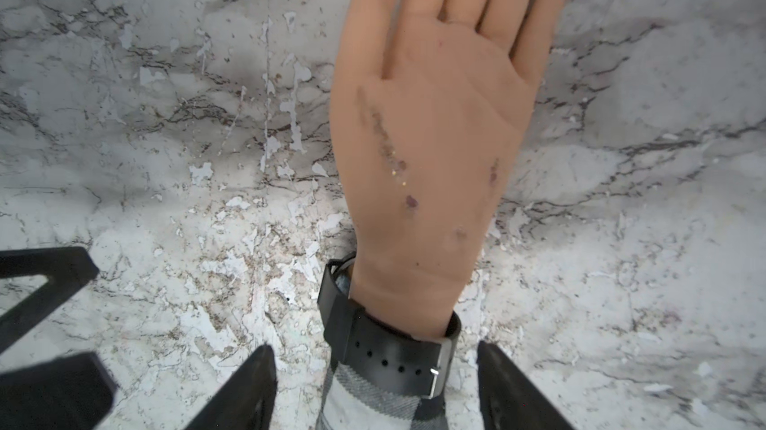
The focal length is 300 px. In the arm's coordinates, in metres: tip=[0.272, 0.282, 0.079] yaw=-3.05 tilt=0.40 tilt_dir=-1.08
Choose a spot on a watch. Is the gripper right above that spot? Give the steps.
Watch: at (403, 362)
Spot straight below the gripper: (377, 333)
Error right in the image ≈ 0.010 m
Error up in the image ≈ -0.009 m
Image right, in the arm's axes = (cos(yaw), sin(yaw)) = (cos(-3.05), sin(-3.05)) = (-0.996, -0.091)
Image up, in the arm's axes = (-sin(yaw), cos(yaw)) = (0.091, -0.996)
Move = error right × image right + error up × image up = 0.010 × (-0.996, -0.091) + (-0.009) × (0.091, -0.996) = (-0.011, 0.008) m
New position = tip + move = (0.272, 0.282) + (-0.011, 0.008) = (0.261, 0.290) m
Length of the move = √((-0.011)² + 0.008²) = 0.014 m
Lined up (within 0.02 m)? 0.014 < 0.02, so yes
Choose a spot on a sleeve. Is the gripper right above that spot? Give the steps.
Sleeve: at (373, 425)
Spot straight below the gripper: (377, 333)
Error right in the image ≈ -0.001 m
Error up in the image ≈ -0.035 m
Image right, in the arm's axes = (cos(yaw), sin(yaw)) = (cos(-3.05), sin(-3.05)) = (-0.996, -0.091)
Image up, in the arm's axes = (-sin(yaw), cos(yaw)) = (0.091, -0.996)
Move = error right × image right + error up × image up = -0.001 × (-0.996, -0.091) + (-0.035) × (0.091, -0.996) = (-0.002, 0.035) m
New position = tip + move = (0.272, 0.282) + (-0.002, 0.035) = (0.270, 0.317) m
Length of the move = √((-0.002)² + 0.035²) = 0.035 m
Lined up (within 0.02 m)? 0.035 ≥ 0.02, so no
